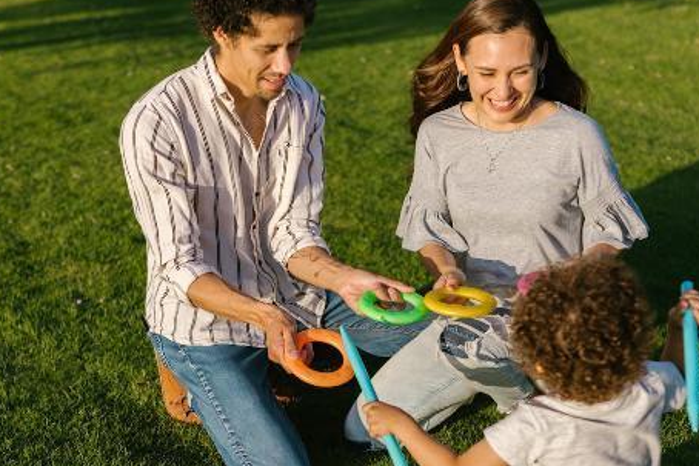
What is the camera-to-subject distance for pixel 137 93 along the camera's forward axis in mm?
10588

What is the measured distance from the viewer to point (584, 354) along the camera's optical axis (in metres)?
2.88

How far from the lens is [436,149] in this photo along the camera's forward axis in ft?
15.0

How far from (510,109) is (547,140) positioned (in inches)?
7.8

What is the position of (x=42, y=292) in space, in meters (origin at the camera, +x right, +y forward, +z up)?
(-1.70, 5.89, -0.33)

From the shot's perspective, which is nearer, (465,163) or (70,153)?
(465,163)

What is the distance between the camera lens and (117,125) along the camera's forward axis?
932 cm

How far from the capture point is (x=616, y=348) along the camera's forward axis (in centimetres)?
290

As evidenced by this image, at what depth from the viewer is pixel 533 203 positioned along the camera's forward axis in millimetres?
4307

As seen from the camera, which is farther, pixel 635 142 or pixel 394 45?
pixel 394 45

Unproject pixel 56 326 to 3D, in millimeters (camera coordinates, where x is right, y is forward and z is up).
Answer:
(-1517, 5511, -486)

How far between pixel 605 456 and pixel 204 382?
1.80 metres

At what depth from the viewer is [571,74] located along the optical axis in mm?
4646

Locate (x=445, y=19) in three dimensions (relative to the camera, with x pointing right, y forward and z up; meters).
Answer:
(1.30, 14.39, 2.89)

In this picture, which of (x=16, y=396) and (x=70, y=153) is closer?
(x=16, y=396)

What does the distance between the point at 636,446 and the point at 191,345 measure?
76.5 inches

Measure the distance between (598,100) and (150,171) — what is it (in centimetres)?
661

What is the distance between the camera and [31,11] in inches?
617

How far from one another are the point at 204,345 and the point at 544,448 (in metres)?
1.72

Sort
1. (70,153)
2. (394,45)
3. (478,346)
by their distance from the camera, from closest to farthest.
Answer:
(478,346)
(70,153)
(394,45)

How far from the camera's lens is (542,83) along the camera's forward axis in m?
4.57

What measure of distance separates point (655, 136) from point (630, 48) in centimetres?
361

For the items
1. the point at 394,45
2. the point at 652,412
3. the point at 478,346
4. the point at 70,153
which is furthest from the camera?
the point at 394,45
